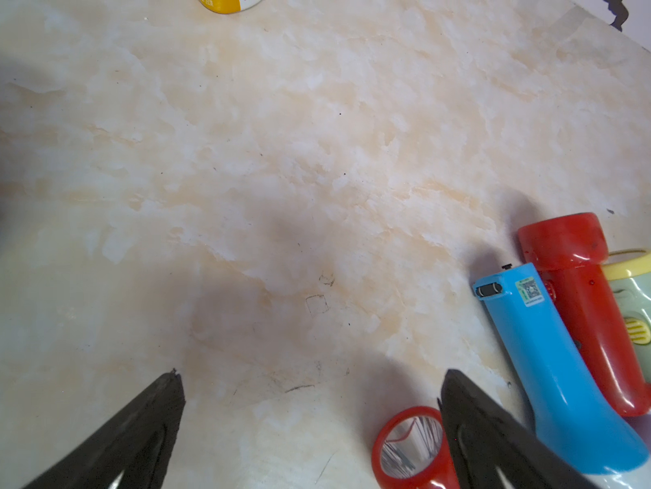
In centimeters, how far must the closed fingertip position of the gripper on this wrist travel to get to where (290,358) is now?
6.2

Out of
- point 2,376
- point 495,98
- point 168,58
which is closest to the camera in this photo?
point 2,376

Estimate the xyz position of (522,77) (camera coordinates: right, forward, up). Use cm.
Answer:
(20.0, 28.8, 16.0)

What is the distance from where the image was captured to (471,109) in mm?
253

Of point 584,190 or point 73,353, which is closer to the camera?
point 73,353

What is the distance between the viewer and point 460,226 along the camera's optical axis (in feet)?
0.707

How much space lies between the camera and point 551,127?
11.05 inches

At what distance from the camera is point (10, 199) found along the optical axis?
13.2 centimetres

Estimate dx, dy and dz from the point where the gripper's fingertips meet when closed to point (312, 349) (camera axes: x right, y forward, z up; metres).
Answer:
(-0.001, 0.064, -0.009)

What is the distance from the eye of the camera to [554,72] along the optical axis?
0.308 m

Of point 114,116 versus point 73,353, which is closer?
point 73,353

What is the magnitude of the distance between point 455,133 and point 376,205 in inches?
4.16

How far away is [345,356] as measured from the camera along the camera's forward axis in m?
0.165

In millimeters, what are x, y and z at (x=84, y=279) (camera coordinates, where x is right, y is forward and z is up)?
(-126, 134, -17)

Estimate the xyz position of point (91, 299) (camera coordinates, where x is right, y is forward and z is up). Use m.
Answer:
(-0.121, 0.133, -0.026)

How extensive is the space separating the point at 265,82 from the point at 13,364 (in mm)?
208

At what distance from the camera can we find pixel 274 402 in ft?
0.484

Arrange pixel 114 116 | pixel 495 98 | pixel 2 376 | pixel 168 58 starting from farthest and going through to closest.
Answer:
pixel 495 98 → pixel 168 58 → pixel 114 116 → pixel 2 376

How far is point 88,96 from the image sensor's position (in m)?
0.156

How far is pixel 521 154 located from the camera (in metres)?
0.257

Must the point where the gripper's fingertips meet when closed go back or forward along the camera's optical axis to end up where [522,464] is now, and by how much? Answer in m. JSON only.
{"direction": "back", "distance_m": 0.029}

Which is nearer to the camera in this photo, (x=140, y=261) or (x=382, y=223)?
(x=140, y=261)

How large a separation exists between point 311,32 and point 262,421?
26.3 cm

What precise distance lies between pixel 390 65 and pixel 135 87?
0.200 meters

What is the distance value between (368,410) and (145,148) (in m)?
0.197

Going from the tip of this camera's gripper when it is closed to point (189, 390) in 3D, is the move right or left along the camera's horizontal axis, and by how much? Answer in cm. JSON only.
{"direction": "left", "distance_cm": 6.3}

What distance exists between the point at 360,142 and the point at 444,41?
0.507ft
